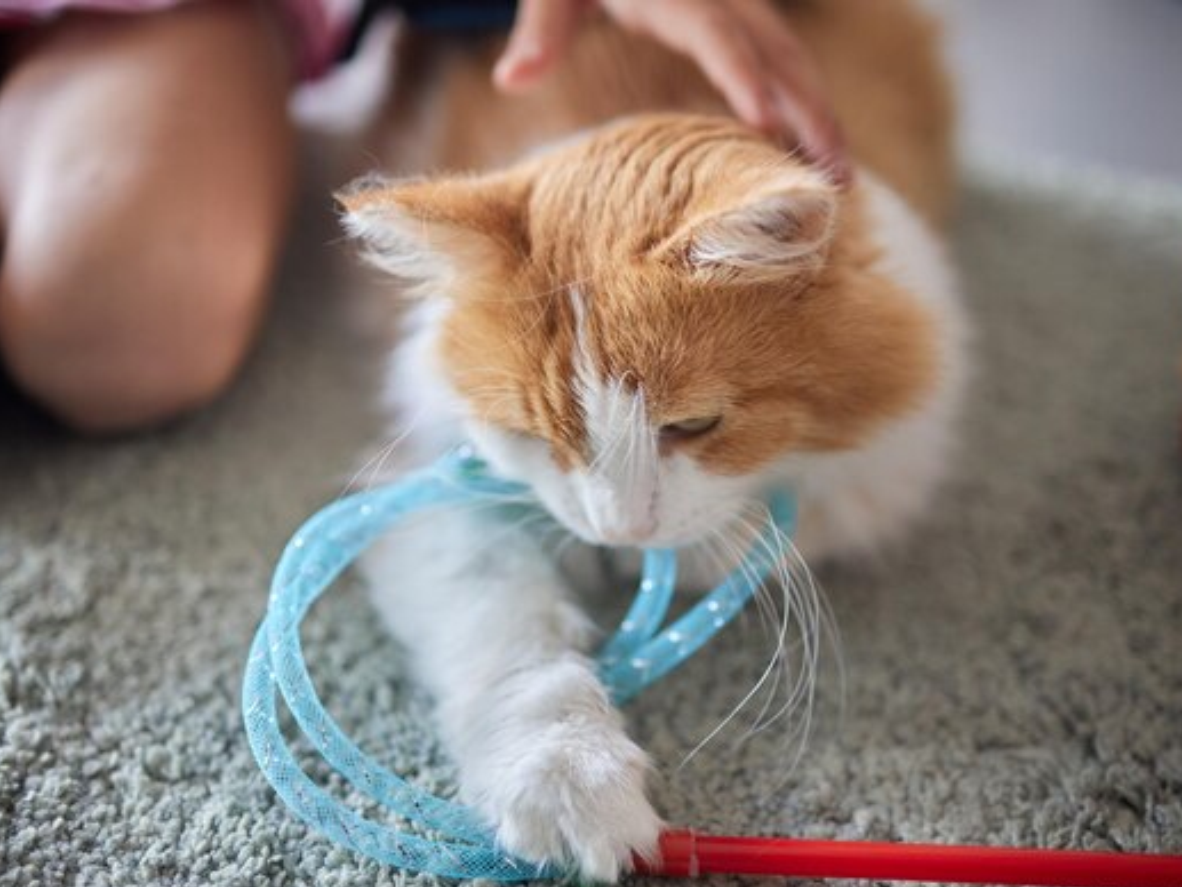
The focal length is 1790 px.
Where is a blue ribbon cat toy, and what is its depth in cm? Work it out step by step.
Location: (366, 773)
Edges: (252, 746), (792, 526)
Apparent size = √((792 - 252)² + (746 - 526)²) = 583 px
Physical size ≈ 12.5 cm
Depth = focal length · physical size / apparent size = 1790 · 12.5 / 583 = 38.4 cm
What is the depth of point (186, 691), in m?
0.401
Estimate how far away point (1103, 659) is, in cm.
41.9
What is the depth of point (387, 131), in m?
0.527
